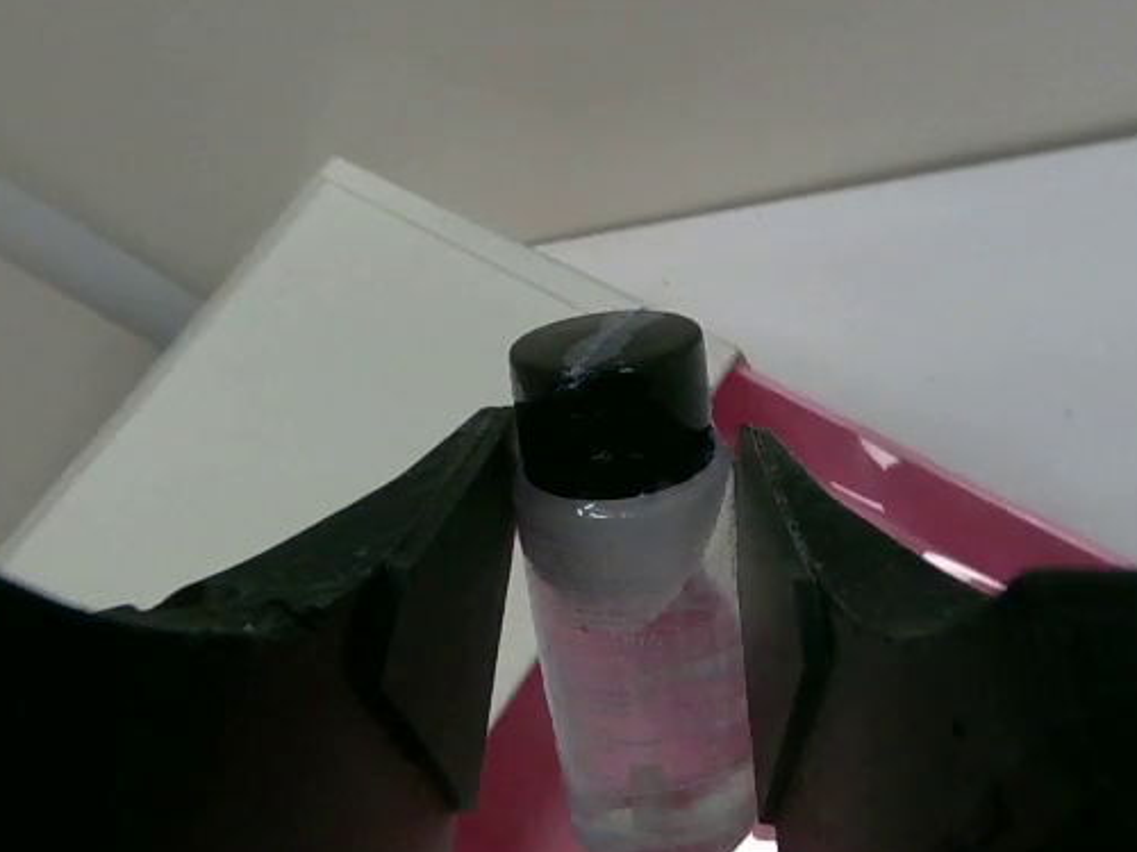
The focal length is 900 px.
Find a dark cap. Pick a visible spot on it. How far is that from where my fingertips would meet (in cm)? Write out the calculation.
Where the fingertips would meet: pixel (625, 444), depth ~ 14.9 cm
Dark cap: pixel (612, 398), depth ~ 11.9 cm
Ahead = object depth - fingertip depth = 11.9 - 14.9 = -3.0 cm
Right of the fingertips ~ 0.0 cm
Down from the fingertips ~ -0.9 cm
Total distance = sqrt(ahead**2 + right**2 + down**2) = sqrt((-3.0)**2 + 0.0**2 + (-0.9)**2) = 3.1 cm
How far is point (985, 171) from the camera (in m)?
0.422
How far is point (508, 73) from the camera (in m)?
0.378
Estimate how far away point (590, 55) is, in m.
0.370
